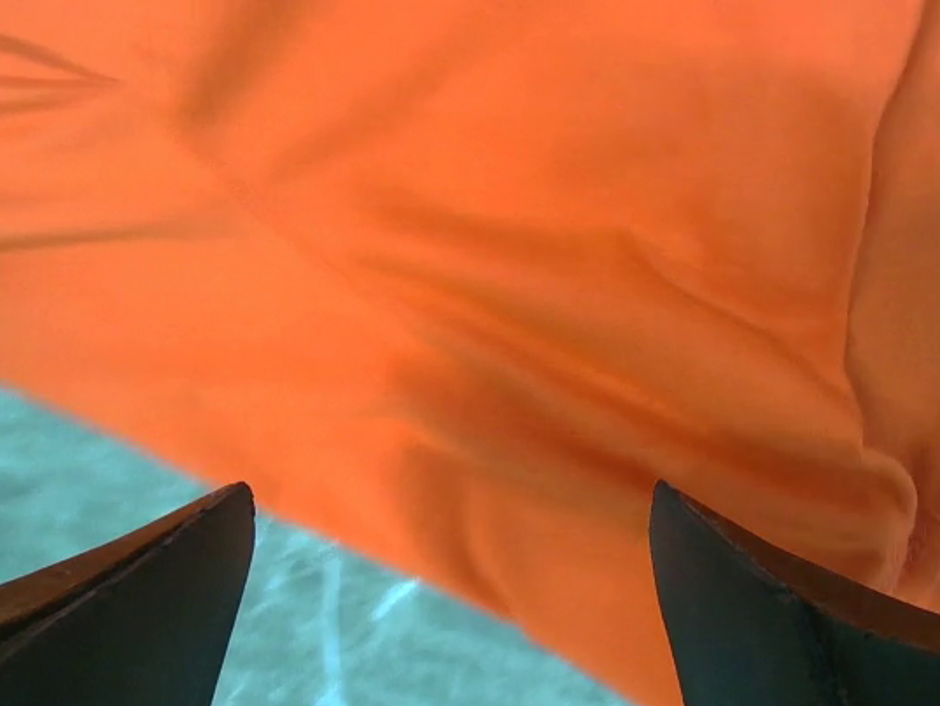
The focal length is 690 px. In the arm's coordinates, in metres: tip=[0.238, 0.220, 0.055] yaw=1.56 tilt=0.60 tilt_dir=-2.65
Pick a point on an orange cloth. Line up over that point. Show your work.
Orange cloth: pixel (448, 272)
Spot straight below the gripper: (505, 432)
Gap right in the picture ≈ -0.016 m
Gap up in the picture ≈ 0.043 m
Picture right, in the arm's axes = (cos(yaw), sin(yaw)) = (cos(1.56), sin(1.56)) = (0.011, 1.000)
Picture up, in the arm's axes = (-sin(yaw), cos(yaw)) = (-1.000, 0.011)
Move = gap right * picture right + gap up * picture up = -0.016 * (0.011, 1.000) + 0.043 * (-1.000, 0.011) = (-0.043, -0.016) m
Goal = tip + move = (0.238, 0.220) + (-0.043, -0.016) = (0.195, 0.204) m
Length of the move = sqrt((-0.043)^2 + (-0.016)^2) = 0.046 m
Lined up to begin with (within 0.02 m)? 0.046 >= 0.02, so no
